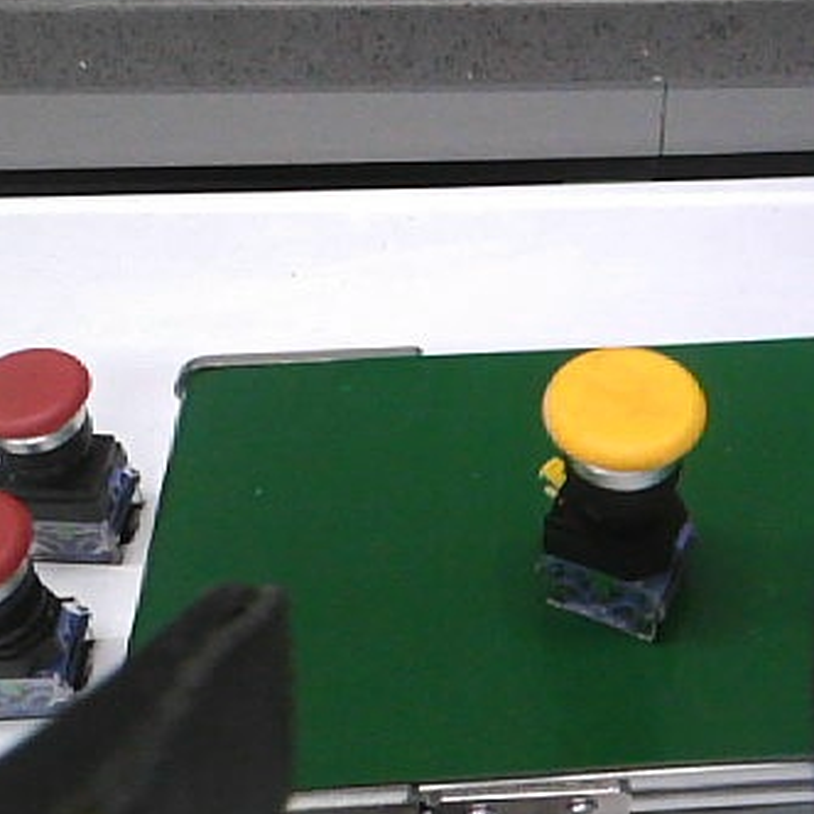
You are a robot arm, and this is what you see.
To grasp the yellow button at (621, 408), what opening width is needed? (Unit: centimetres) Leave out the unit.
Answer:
3.8
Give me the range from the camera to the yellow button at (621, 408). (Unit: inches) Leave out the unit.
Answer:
11.1
